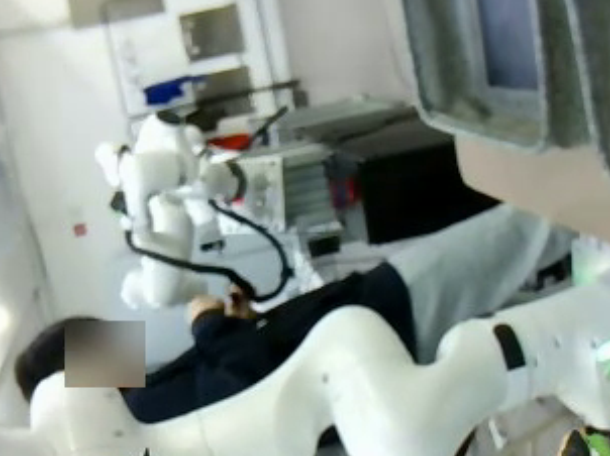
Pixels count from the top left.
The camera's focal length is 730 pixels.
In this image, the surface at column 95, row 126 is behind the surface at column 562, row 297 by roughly 5.10 metres.
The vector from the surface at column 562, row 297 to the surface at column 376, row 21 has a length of 3.09 metres.
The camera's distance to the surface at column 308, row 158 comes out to 2.23 metres.
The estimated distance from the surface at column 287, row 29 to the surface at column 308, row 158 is 3.99 metres.
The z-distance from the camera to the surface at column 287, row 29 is 5.96 metres.
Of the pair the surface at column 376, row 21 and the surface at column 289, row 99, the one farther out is the surface at column 289, row 99.
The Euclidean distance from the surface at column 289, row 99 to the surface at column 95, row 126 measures 1.63 metres.
